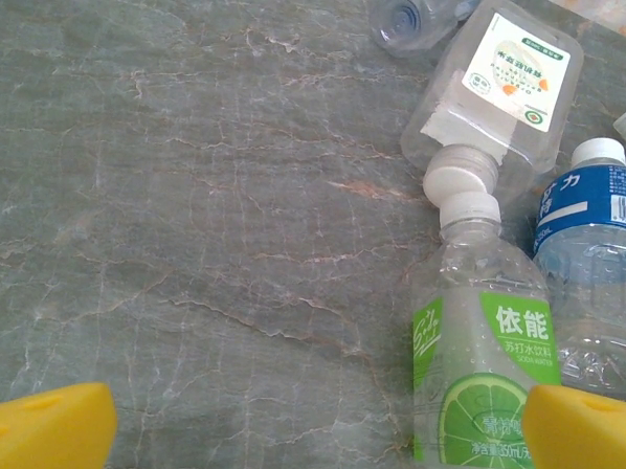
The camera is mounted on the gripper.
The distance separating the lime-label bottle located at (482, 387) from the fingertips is 102 millimeters.
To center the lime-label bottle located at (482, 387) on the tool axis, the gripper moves 67 millimeters to the right and 50 millimeters down.
